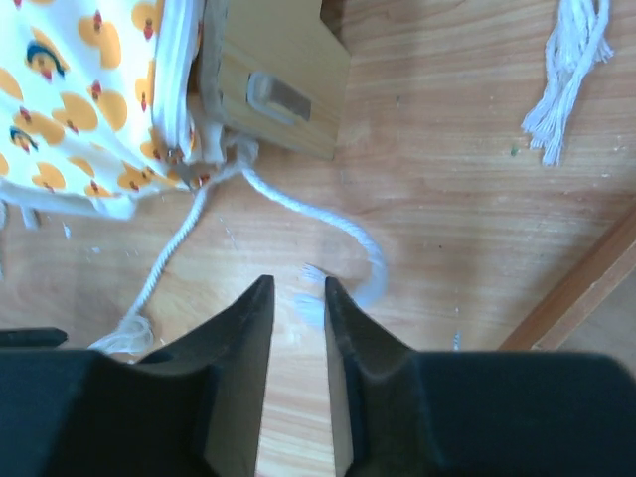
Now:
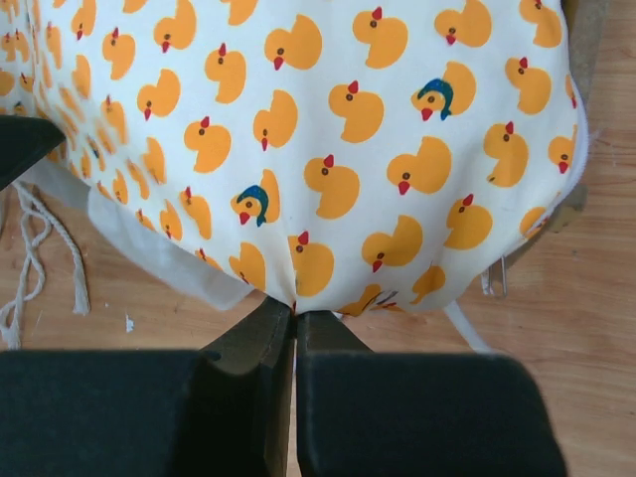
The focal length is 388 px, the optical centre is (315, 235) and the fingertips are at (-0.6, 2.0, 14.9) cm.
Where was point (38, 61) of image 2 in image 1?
out of view
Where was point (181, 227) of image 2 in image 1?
out of view
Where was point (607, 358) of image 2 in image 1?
[423, 199]
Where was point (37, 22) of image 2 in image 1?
out of view
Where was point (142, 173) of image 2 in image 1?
out of view
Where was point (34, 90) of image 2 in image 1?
out of view
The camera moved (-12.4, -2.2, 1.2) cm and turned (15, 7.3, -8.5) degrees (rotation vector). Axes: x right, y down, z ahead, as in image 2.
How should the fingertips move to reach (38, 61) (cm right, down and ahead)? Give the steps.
Same point in image 1: out of view, so can't triangulate
Depth by eye ≈ 17.9 cm
Right of the camera ≈ -13.0 cm
Down from the camera ≈ -8.2 cm
From the fingertips = (right, down, depth) − fingertips = (-13.0, -8.2, 17.9) − (-0.6, 2.0, 14.9) = (-12.4, -10.2, 3.0) cm
Is that point where the fingertips would close? no
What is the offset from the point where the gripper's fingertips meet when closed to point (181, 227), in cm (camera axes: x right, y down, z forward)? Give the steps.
Same point in image 1: out of view, so can't triangulate
Depth by eye ≈ 13.7 cm
Right of the camera = (x − centre x) × depth / focal length = (181 − 315) × 13.7 / 388 = -4.7 cm
Down from the camera = (y − centre y) × depth / focal length = (227 − 235) × 13.7 / 388 = -0.3 cm
From the fingertips = (right, down, depth) − fingertips = (-4.7, -0.3, 13.7) − (-0.6, 2.0, 14.9) = (-4.1, -2.3, -1.2) cm
Is that point where the fingertips would close? no
